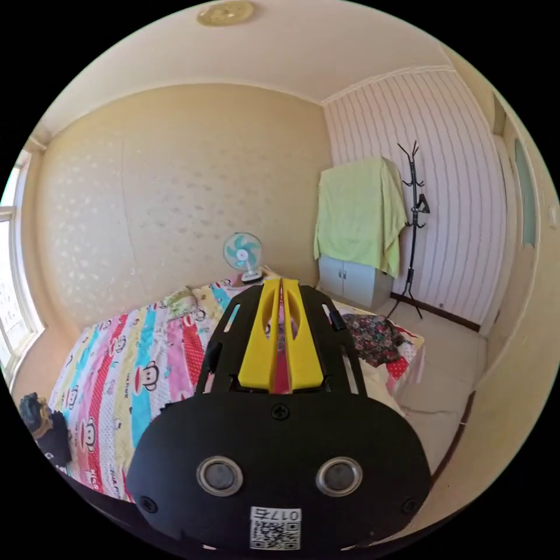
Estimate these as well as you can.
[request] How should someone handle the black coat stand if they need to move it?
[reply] Grip its central pole and keep it upright
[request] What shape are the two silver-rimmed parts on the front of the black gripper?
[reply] Round, like circles
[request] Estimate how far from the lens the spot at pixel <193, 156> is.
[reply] 38.6in
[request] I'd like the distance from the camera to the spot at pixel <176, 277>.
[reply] 47.2in
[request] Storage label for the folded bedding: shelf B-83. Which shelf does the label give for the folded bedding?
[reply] The label says the folded bedding goes on shelf B-83.
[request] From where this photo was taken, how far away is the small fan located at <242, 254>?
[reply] 47.5in
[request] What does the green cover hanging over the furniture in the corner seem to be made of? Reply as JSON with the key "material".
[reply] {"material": "fabric"}
